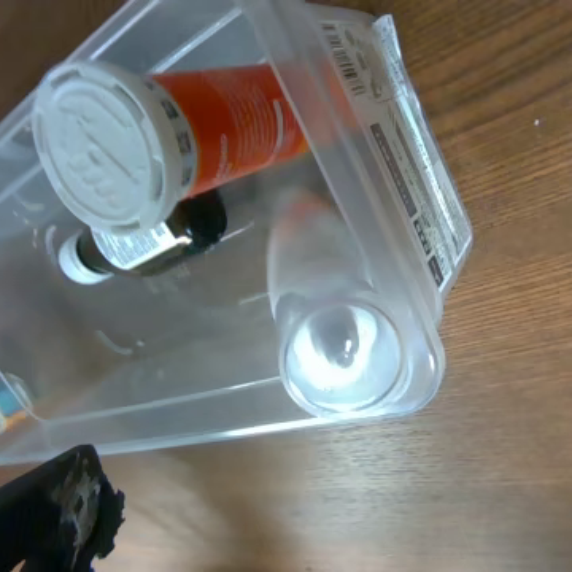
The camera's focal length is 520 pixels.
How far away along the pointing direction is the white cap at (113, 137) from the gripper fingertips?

3.0 centimeters

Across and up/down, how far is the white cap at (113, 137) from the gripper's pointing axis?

4.6 centimeters to the left, 5.6 centimeters up

